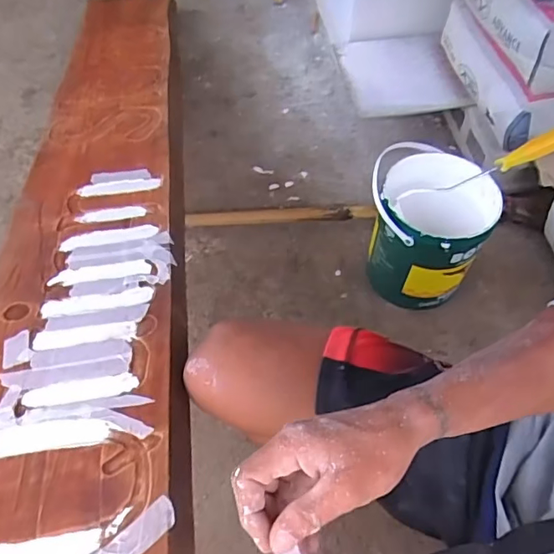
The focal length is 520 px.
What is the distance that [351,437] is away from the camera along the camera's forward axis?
337 millimetres

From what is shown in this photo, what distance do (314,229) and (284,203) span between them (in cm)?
9.7

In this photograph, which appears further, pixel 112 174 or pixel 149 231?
pixel 112 174

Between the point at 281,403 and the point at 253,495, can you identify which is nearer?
the point at 253,495

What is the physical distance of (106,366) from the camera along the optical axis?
514 mm

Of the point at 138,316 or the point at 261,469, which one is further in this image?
the point at 138,316

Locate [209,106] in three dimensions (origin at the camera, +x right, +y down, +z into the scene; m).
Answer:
(-0.156, -0.395, 1.203)

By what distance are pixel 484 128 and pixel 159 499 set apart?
0.911m

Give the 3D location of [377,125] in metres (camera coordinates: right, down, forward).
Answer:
(0.216, -0.326, 1.121)

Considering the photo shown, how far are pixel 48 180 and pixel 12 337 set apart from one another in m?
0.298

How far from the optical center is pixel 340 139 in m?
1.158

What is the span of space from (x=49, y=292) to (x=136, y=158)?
0.296 meters

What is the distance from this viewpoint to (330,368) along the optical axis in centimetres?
48.0

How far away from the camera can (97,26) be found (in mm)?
1129

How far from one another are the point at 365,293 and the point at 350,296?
0.096 ft

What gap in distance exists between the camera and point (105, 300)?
22.88 inches

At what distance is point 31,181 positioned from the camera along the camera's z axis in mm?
762

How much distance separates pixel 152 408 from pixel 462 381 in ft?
0.893

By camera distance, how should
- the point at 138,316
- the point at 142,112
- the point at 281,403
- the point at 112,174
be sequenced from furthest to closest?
1. the point at 142,112
2. the point at 112,174
3. the point at 138,316
4. the point at 281,403

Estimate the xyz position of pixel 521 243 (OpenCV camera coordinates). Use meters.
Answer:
(0.472, -0.065, 1.002)

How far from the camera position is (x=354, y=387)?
48.1 cm

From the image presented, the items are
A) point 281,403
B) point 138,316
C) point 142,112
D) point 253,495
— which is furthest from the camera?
point 142,112

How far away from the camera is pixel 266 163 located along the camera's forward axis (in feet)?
3.595
